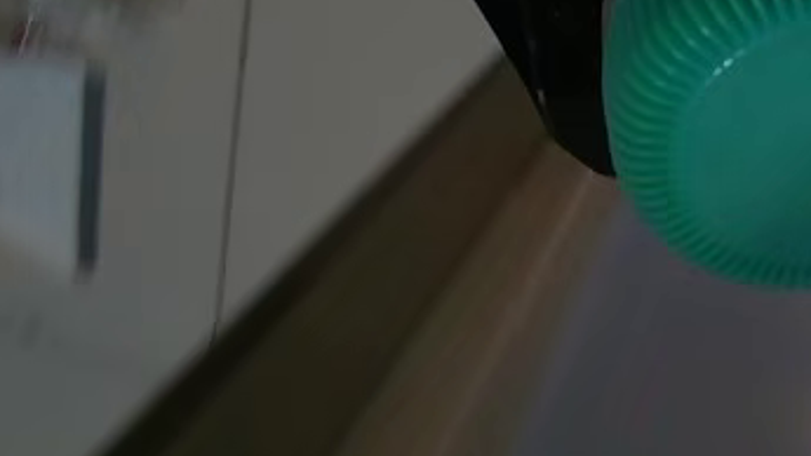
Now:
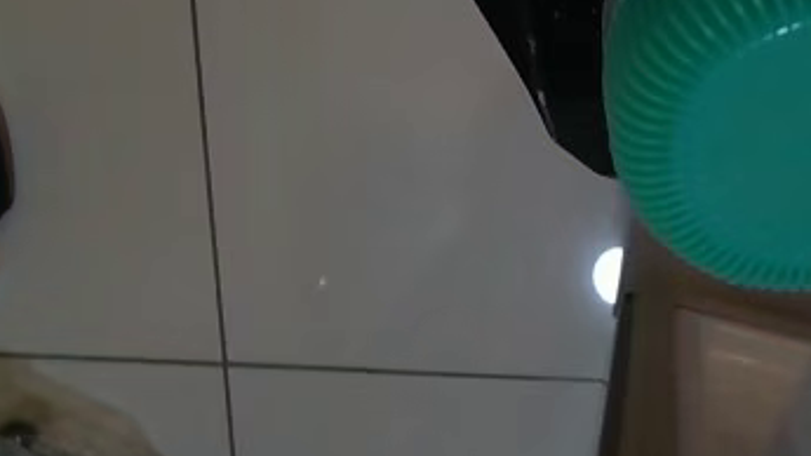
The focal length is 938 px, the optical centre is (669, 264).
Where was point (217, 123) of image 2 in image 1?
out of view
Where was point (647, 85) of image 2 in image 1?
on the gripper
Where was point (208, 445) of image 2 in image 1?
out of view
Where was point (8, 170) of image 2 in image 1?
out of view
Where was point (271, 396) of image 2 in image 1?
out of view
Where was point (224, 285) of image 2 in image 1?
out of view
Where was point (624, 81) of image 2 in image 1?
on the gripper
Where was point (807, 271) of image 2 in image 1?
on the gripper
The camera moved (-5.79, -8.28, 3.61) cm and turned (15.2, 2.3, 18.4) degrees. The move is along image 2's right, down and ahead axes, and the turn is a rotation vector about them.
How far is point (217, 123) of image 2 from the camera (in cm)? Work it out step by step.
Same point in image 1: out of view, so can't triangulate
Depth ≈ 67.1 cm
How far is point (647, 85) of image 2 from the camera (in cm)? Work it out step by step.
Same point in image 1: it moves with the camera, so can't triangulate
Depth ≈ 6.5 cm
